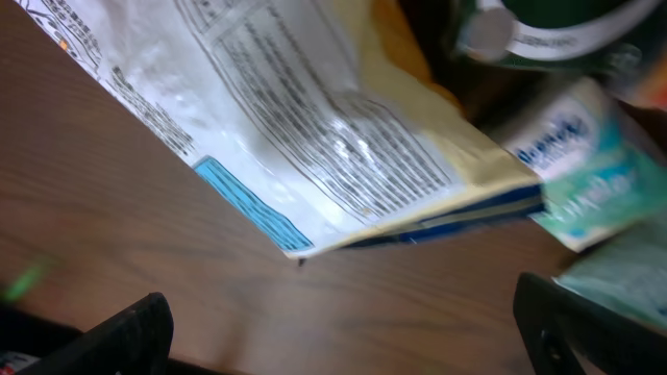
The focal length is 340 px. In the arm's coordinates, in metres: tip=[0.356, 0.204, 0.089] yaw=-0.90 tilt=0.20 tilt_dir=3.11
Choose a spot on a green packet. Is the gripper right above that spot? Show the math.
Green packet: at (617, 277)
Where the gripper would land: (345, 219)
Gap right in the picture ≈ 0.145 m
Gap up in the picture ≈ -0.057 m
Picture right, in the arm's axes = (cos(yaw), sin(yaw)) = (cos(-0.90), sin(-0.90)) = (0.622, -0.783)
Picture up, in the arm's axes = (-sin(yaw), cos(yaw)) = (0.783, 0.622)
Move = gap right × picture right + gap up × picture up = 0.145 × (0.622, -0.783) + (-0.057) × (0.783, 0.622) = (0.046, -0.149) m
Goal = tip + move = (0.356, 0.204) + (0.046, -0.149) = (0.402, 0.055) m
Length of the move = √(0.046² + (-0.149)²) = 0.156 m
Lined up (within 0.02 m)? 0.156 ≥ 0.02, so no
